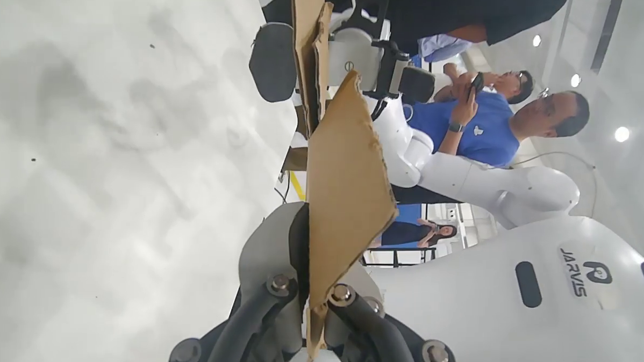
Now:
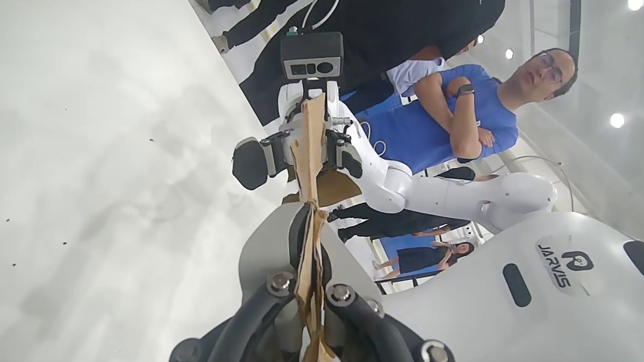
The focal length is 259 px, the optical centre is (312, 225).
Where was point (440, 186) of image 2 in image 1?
[461, 167]
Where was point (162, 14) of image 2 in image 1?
out of view
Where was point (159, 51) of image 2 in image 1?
out of view
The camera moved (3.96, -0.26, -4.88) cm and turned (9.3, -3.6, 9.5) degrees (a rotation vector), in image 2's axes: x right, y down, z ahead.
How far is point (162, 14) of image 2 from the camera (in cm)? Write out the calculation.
Same point in image 1: out of view, so can't triangulate
Depth ~ 45.2 cm
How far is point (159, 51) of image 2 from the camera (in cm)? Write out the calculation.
Same point in image 1: out of view, so can't triangulate
Depth ~ 43.0 cm
